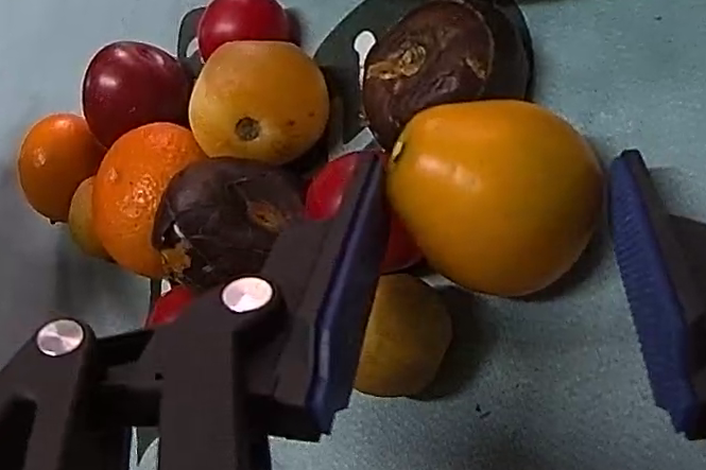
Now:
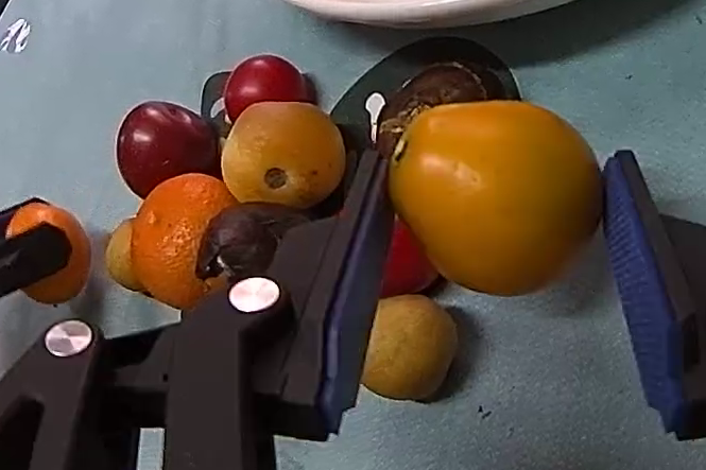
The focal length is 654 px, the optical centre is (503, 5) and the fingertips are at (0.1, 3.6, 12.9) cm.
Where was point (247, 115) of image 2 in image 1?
[219, 55]
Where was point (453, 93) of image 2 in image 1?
[452, 35]
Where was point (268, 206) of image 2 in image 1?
[238, 162]
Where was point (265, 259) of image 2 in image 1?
[230, 228]
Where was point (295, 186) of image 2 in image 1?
[270, 138]
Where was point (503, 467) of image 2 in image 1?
out of view
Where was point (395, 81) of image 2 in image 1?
[387, 17]
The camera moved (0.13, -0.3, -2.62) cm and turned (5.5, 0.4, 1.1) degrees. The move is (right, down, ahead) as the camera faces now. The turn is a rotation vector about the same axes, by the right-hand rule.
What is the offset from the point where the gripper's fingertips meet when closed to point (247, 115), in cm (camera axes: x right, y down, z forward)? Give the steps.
Same point in image 1: (219, 55)
Lens distortion: significant, but it mostly cancels in the depth
Without the rotation = (219, 55) rotated by (-5.5, -0.4, -1.1) degrees = (212, 125)
Disparity in x = 212 − 247 = -35 px
Pixels from centre = 212 − 503 = -291 px
Depth = (focal length × move right − pixels from centre × move ahead) ÷ disparity = (654 × 0.13 − (-291) × (-2.62)) ÷ (-35) = (85.02 − 762.42) ÷ (-35) = -677.4 ÷ (-35) = 19.4 cm
Right of the camera ≈ -8.1 cm
Down from the camera ≈ 3.5 cm
From the fingertips = (right, down, depth) − fingertips = (-8.1, 3.5, 19.4) − (0.1, 3.6, 12.9) = (-8.2, -0.1, 6.5) cm
Between the fingers? no
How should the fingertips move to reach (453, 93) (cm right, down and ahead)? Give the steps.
Same point in image 1: (452, 35)
Lens distortion: small
Without the rotation = (452, 35) rotated by (-5.5, -0.4, -1.1) degrees = (448, 99)
Disparity in y = 99 − 93 = 6 px, too small to triangulate
Depth by eye ≈ 17.3 cm
Right of the camera = (x − centre x) × depth ÷ focal length = (453 − 503) × 17.3 ÷ 654 = -1.3 cm
Down from the camera = (y − centre y) × depth ÷ focal length = (93 − 5) × 17.3 ÷ 654 = 2.3 cm
From the fingertips = (right, down, depth) − fingertips = (-1.3, 2.3, 17.3) − (0.1, 3.6, 12.9) = (-1.4, -1.3, 4.4) cm
Between the fingers? no
